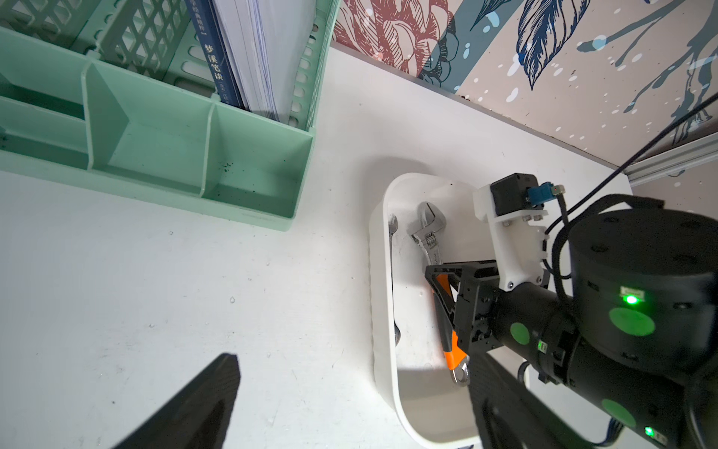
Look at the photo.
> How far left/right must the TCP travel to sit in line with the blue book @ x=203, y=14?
Just about 0.090 m to the left.
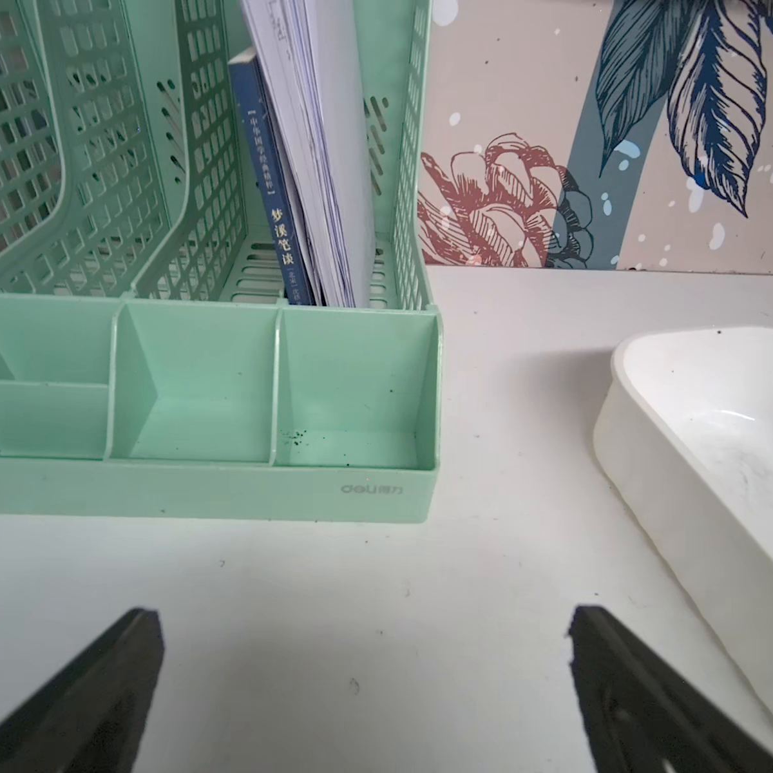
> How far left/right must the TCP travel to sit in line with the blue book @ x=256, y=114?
Just about 0.045 m to the left.
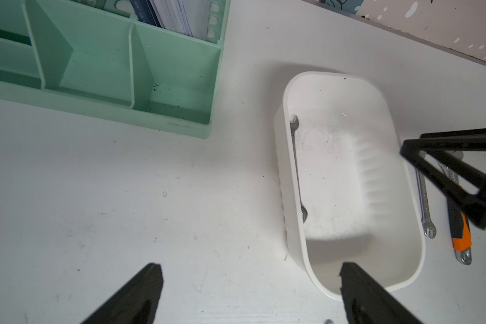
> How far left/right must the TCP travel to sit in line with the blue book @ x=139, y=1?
Just about 0.098 m to the left.
